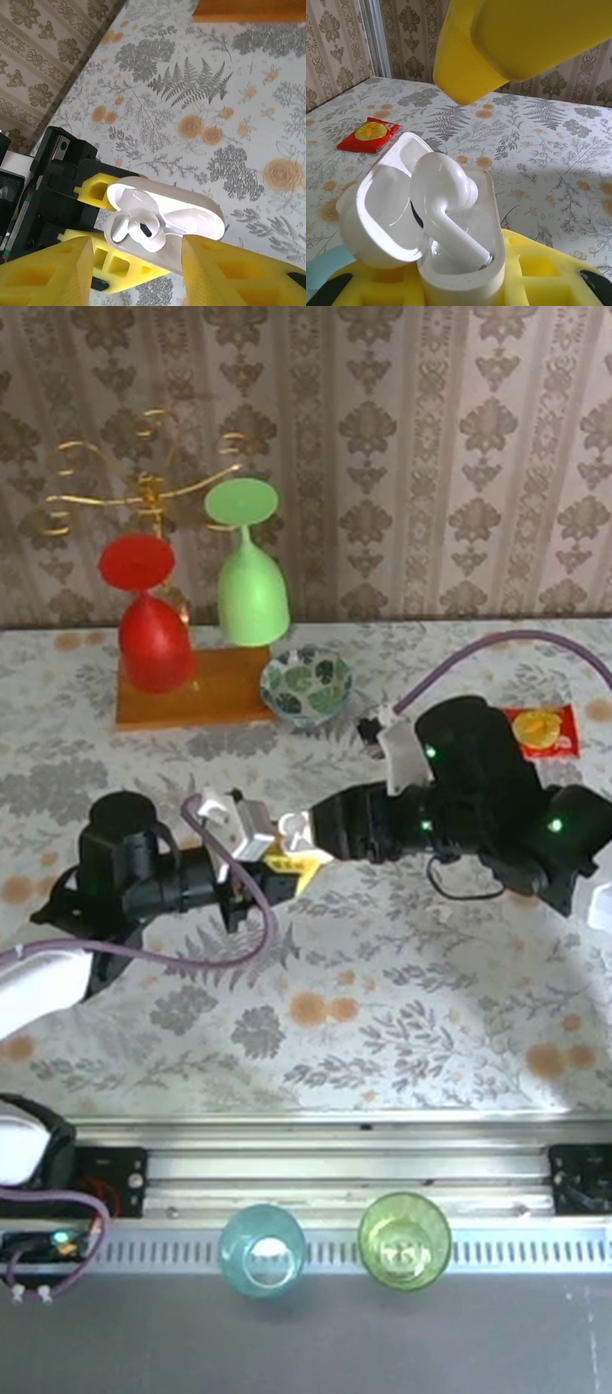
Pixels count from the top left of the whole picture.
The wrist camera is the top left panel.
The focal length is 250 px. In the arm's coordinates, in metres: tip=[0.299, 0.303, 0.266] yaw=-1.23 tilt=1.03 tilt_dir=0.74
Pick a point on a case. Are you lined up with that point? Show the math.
Case: pixel (190, 213)
Spot straight below the gripper: (179, 254)
Error right in the picture ≈ 0.010 m
Error up in the picture ≈ 0.017 m
Picture right, in the arm's axes = (cos(yaw), sin(yaw)) = (cos(-1.23), sin(-1.23)) = (0.334, -0.942)
Picture up, in the arm's axes = (-sin(yaw), cos(yaw)) = (0.942, 0.334)
Move = error right * picture right + error up * picture up = 0.010 * (0.334, -0.942) + 0.017 * (0.942, 0.334) = (0.019, -0.004) m
Target = tip + move = (0.299, 0.303) + (0.019, -0.004) = (0.318, 0.299) m
Length of the move = sqrt(0.019^2 + (-0.004)^2) = 0.019 m
Lined up (within 0.02 m)? 0.019 < 0.02, so yes
